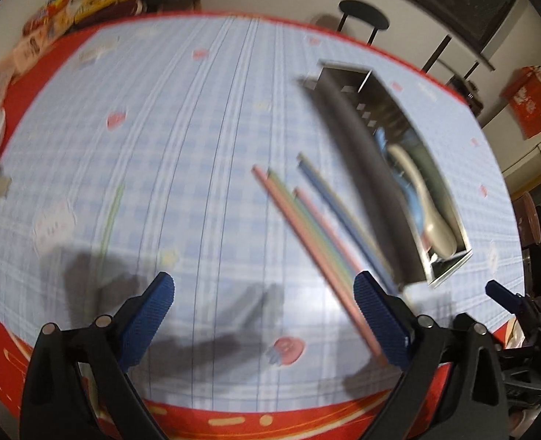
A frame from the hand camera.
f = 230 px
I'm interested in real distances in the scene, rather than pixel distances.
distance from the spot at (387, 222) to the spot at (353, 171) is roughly 6 cm
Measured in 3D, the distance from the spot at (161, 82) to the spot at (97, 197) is 17 cm.
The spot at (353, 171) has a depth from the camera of 23 cm.
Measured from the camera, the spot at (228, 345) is 15 cm away.
